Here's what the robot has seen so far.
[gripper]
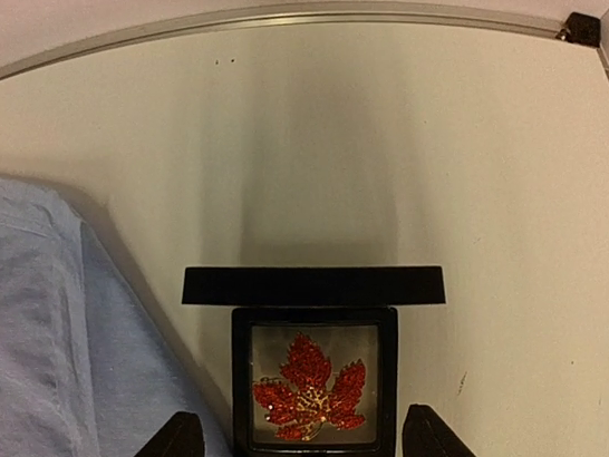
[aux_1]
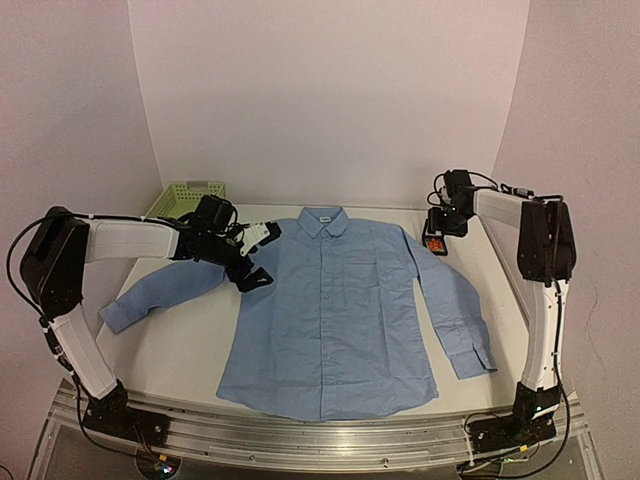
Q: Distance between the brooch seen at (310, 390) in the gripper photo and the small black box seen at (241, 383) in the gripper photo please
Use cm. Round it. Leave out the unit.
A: 3
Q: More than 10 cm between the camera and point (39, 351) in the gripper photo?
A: yes
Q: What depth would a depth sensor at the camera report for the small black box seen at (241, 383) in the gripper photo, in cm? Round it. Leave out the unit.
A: 15
